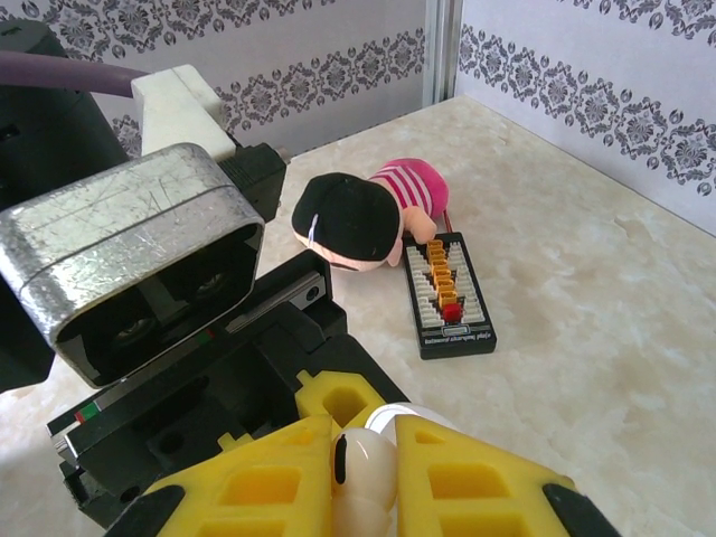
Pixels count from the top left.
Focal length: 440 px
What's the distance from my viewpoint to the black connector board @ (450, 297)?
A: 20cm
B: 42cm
B: 42cm
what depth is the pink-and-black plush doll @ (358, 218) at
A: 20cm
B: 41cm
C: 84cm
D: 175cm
B: 41cm
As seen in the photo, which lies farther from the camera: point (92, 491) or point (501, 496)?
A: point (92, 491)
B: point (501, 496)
A: point (92, 491)
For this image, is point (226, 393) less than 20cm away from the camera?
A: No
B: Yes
B: Yes
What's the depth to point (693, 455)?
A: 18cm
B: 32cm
B: 32cm
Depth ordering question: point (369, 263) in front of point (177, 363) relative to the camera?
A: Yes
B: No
B: No
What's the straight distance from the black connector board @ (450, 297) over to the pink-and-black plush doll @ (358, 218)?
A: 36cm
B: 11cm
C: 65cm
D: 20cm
B: 11cm
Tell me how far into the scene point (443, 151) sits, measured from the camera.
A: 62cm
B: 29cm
A: 62cm
